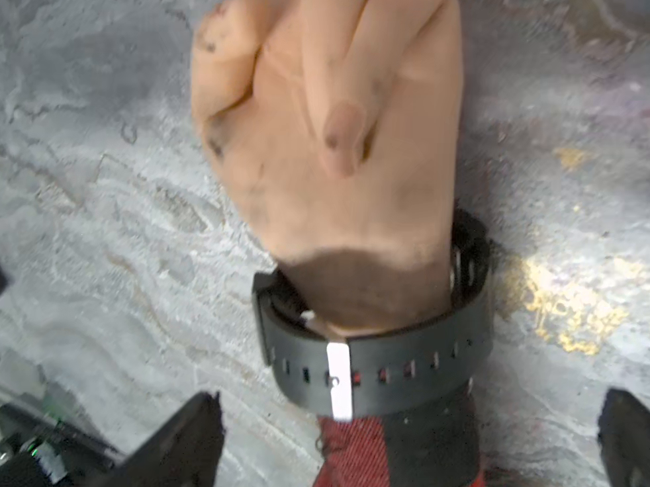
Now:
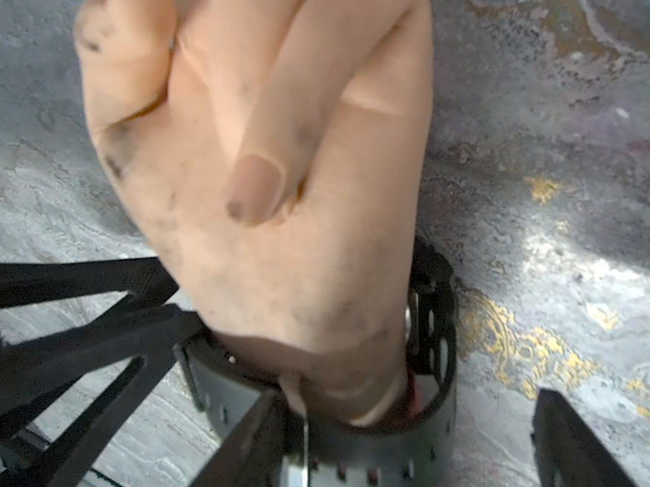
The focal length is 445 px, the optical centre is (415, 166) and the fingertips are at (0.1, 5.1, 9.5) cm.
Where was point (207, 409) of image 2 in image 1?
[285, 374]
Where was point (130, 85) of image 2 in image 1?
[229, 81]
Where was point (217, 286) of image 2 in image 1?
[297, 237]
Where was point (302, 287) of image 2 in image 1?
[368, 227]
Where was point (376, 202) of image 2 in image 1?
[424, 154]
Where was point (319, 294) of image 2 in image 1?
[382, 231]
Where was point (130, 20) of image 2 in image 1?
[242, 23]
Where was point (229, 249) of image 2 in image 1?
[308, 206]
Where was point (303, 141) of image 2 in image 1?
[376, 92]
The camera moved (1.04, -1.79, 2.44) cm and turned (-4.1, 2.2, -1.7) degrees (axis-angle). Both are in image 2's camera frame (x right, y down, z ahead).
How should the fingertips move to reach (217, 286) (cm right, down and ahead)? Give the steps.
In image 1: (297, 237)
Lens distortion: small
Corrected for the turn = (297, 237) rotated by (4.1, -2.2, 1.7) degrees = (278, 201)
Disparity in y = 201 - 286 = -85 px
Pixels from centre = 201 - 166 = 35 px
Depth = (focal length × move down - pixels from centre × move ahead) / disparity = (445 × (-1.79) - 35 × 2.44) / (-85) = (-796.55 - 85.4) / (-85) = -881.95 / (-85) = 10.4 cm
Right of the camera ≈ -4.6 cm
Down from the camera ≈ 2.6 cm
From the fingertips = (right, down, depth) - fingertips = (-4.6, 2.6, 10.4) - (0.1, 5.1, 9.5) = (-4.7, -2.5, 0.9) cm
Between the fingers? no
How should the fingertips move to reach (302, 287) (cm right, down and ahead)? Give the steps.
In image 1: (368, 227)
Lens distortion: small
Corrected for the turn = (368, 227) rotated by (4.1, -2.2, 1.7) degrees = (350, 193)
Disparity in y = 193 - 287 = -94 px
Pixels from centre = 193 - 166 = 27 px
Depth = (focal length × move down - pixels from centre × move ahead) / disparity = (445 × (-1.79) - 27 × 2.44) / (-94) = (-796.55 - 65.88) / (-94) = -862.43 / (-94) = 9.2 cm
Right of the camera ≈ -2.3 cm
Down from the camera ≈ 2.3 cm
From the fingertips = (right, down, depth) - fingertips = (-2.3, 2.3, 9.2) - (0.1, 5.1, 9.5) = (-2.4, -2.8, -0.3) cm
Between the fingers? no
